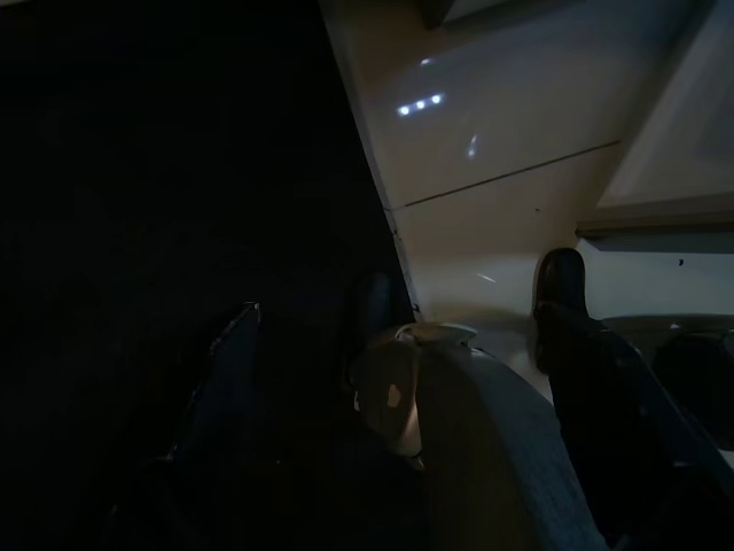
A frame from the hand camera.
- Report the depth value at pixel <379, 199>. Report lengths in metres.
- Its depth is about 0.650m.
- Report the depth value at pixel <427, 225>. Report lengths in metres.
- Its depth is about 0.666m.
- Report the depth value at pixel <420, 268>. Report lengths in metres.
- Its depth is about 0.669m.
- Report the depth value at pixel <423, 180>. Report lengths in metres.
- Its depth is about 0.656m.
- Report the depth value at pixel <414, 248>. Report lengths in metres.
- Its depth is about 0.666m.
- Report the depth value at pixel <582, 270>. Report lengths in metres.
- Its depth is about 0.680m.
